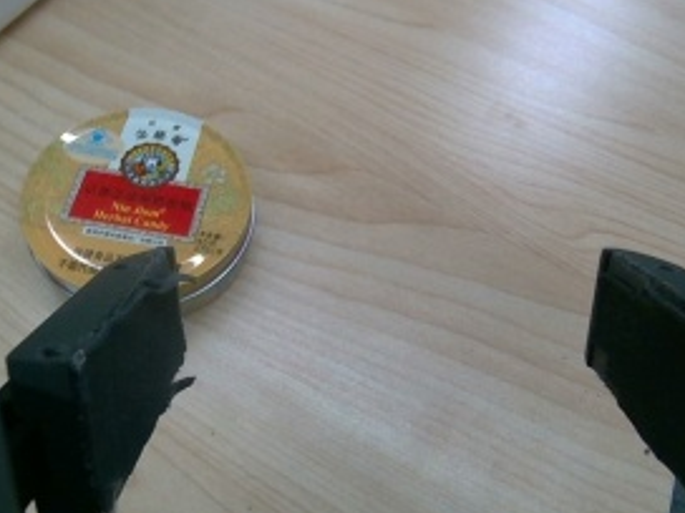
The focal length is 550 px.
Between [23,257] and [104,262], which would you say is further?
[23,257]

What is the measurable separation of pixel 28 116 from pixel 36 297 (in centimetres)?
7.6

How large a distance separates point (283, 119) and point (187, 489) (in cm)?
14.0

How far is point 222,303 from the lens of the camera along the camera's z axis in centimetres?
18.2

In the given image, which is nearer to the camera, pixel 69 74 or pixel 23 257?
pixel 23 257

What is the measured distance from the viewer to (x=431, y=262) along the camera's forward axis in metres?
0.201

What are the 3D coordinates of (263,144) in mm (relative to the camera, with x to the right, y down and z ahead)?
(-31, -44, 214)

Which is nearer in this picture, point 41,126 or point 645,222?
point 41,126

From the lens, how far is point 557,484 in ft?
0.560

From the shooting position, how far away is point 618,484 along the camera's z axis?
6.82 inches

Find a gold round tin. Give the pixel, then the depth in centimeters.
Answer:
(137, 199), 16.9 centimeters

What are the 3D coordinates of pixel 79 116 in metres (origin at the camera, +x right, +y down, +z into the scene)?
(-0.101, -0.053, 0.207)

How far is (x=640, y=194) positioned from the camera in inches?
9.12

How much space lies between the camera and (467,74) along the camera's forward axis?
0.818ft

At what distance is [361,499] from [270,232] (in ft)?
0.304

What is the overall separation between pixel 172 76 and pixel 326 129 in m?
0.067

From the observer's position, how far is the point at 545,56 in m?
0.263

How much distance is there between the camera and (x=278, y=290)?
7.35 inches
